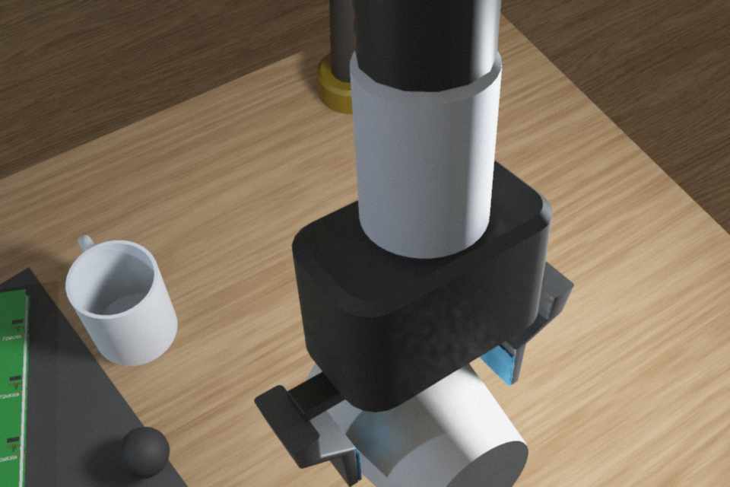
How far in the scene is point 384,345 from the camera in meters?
0.268

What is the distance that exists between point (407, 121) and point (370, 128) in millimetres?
14

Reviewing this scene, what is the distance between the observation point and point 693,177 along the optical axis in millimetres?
1951

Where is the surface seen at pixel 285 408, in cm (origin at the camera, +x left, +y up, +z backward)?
(3.0, -6.2, -30.8)

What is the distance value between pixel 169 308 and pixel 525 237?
0.477m

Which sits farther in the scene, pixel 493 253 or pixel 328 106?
pixel 328 106

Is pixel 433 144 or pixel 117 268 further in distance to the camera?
pixel 117 268

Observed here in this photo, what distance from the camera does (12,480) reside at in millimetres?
640

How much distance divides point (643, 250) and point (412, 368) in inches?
21.84

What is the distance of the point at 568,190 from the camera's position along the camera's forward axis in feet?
2.681

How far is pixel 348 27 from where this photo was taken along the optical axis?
0.780 metres

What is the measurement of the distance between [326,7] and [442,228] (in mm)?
2095

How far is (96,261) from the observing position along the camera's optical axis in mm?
680

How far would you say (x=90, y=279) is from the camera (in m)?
0.689

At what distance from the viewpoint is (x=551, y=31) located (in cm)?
221.2

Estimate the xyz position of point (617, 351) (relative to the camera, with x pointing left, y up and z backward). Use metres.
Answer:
(-0.221, -0.095, -0.722)

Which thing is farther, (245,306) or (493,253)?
(245,306)

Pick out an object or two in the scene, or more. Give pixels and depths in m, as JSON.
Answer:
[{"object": "mug", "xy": [116, 291], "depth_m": 0.728}]
